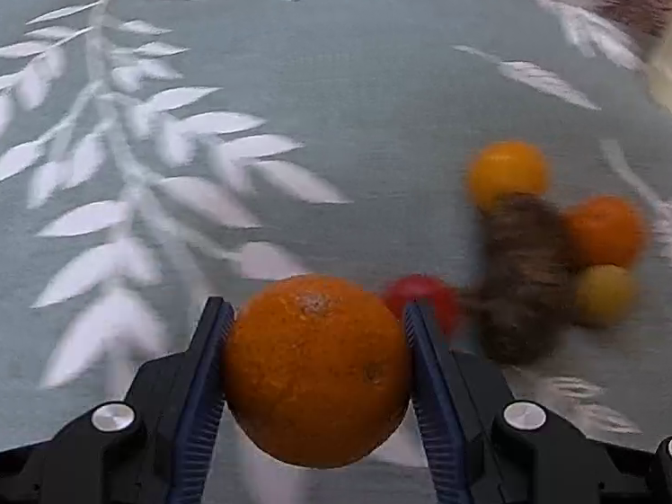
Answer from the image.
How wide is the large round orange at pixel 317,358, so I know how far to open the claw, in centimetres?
Approximately 3.5 centimetres
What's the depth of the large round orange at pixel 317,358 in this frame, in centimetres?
Approximately 9.4 centimetres
